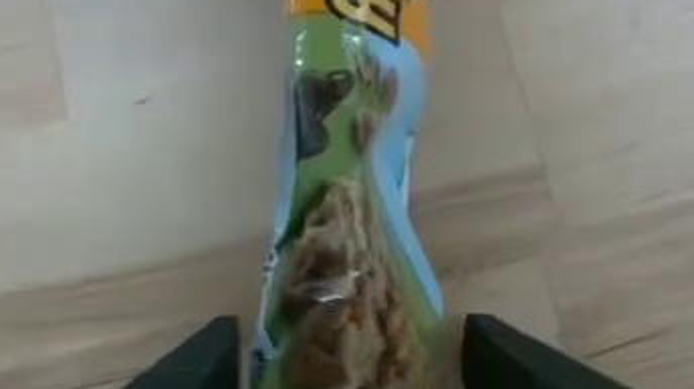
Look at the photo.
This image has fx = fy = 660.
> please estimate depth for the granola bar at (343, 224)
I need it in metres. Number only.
0.087
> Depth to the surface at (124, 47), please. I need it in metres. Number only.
0.128
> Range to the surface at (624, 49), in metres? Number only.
0.121
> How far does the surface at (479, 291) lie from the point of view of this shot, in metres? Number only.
0.116
